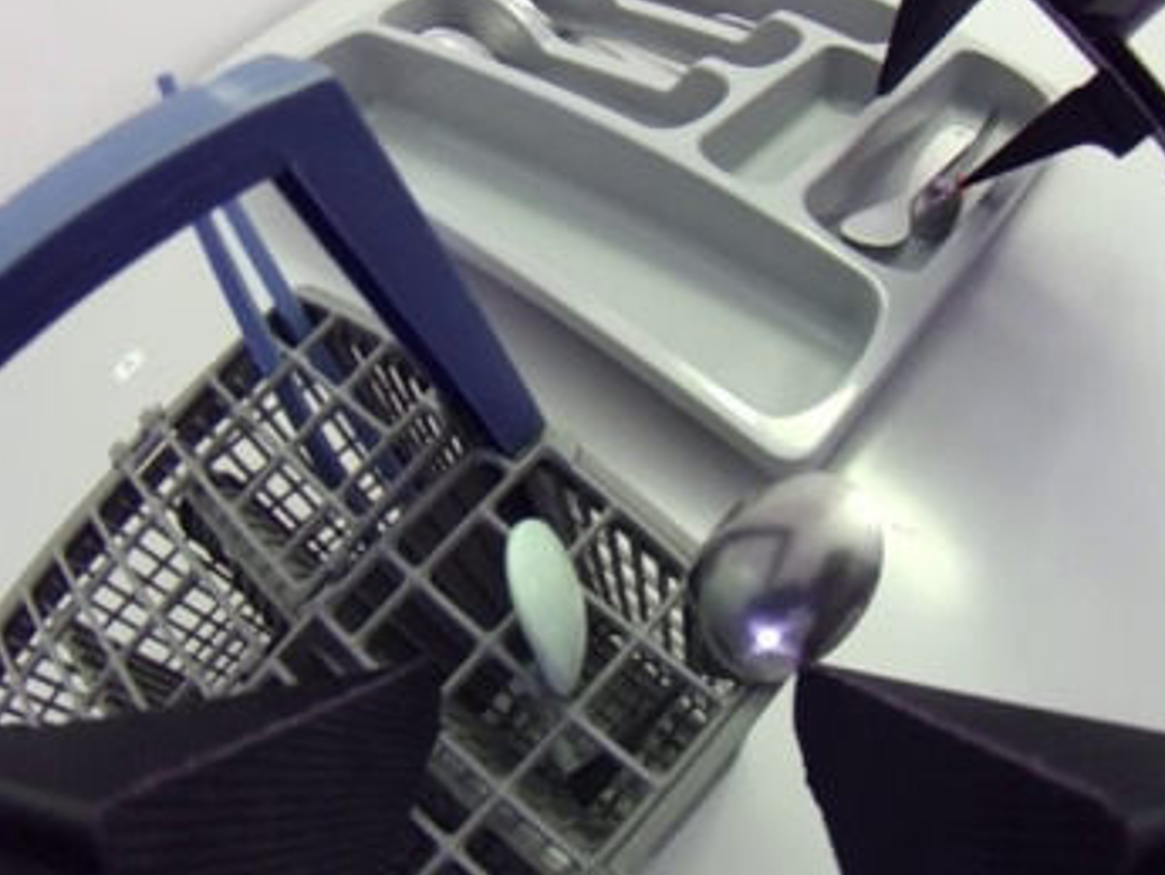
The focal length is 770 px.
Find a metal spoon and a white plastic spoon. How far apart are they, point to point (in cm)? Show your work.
Metal spoon: pixel (788, 572), depth ~ 10.7 cm
White plastic spoon: pixel (541, 606), depth ~ 10.2 cm
Offset across the image ~ 3.5 cm
Depth offset = 10.7 - 10.2 = 0.5 cm
Total distance = sqrt(offset across the image**2 + depth offset**2) = sqrt(3.5**2 + 0.5**2) = 3.5 cm
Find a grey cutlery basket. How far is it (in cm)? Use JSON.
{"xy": [177, 538], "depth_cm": 14.4}
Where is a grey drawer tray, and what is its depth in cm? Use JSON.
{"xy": [683, 268], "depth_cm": 32.0}
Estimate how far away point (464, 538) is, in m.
0.138
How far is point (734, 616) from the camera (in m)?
0.110
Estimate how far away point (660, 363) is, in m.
0.252
